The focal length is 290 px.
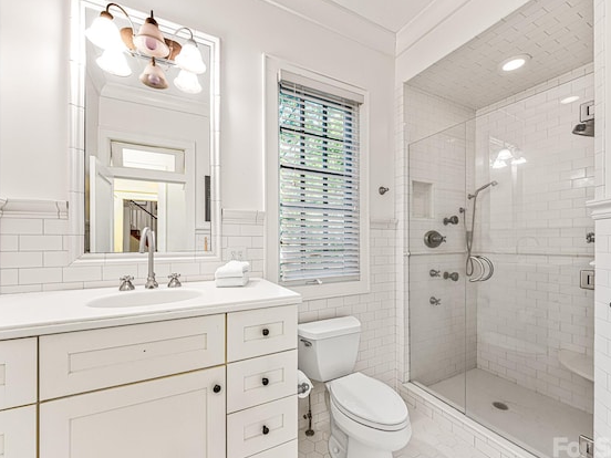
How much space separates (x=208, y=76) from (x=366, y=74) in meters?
1.12

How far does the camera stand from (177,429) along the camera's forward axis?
94 centimetres

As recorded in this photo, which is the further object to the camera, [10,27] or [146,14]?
[146,14]

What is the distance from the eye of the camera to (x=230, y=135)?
5.29 feet

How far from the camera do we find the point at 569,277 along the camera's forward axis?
1805 millimetres

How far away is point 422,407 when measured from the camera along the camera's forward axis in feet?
6.32

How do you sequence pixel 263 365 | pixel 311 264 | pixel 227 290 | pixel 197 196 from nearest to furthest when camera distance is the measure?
1. pixel 263 365
2. pixel 227 290
3. pixel 197 196
4. pixel 311 264

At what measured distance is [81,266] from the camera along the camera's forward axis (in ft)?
4.21

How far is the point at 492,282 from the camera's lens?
6.88 feet

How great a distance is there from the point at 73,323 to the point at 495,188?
2.47m

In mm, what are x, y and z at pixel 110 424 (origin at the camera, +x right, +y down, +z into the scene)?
(-580, 584, 856)

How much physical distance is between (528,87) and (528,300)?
163 centimetres

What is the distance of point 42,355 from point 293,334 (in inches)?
29.8

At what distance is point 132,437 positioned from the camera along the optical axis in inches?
34.8

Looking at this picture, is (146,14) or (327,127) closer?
(146,14)

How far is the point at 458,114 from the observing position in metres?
2.50

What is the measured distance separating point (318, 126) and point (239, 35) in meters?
0.67

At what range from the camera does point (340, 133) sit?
2.00 meters

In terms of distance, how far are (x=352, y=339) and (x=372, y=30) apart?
82.9 inches

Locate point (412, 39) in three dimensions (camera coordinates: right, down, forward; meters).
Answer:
(0.76, -1.34, 2.05)

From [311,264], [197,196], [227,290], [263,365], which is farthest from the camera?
[311,264]

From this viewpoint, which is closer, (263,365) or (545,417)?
(263,365)

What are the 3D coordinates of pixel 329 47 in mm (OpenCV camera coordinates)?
(162, -1202, 1932)
